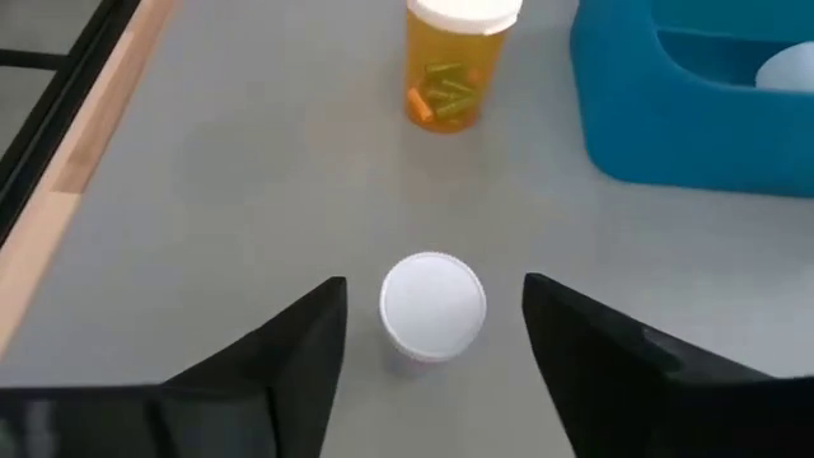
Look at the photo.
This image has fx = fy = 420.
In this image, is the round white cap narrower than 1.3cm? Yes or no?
no

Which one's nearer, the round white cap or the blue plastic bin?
the round white cap

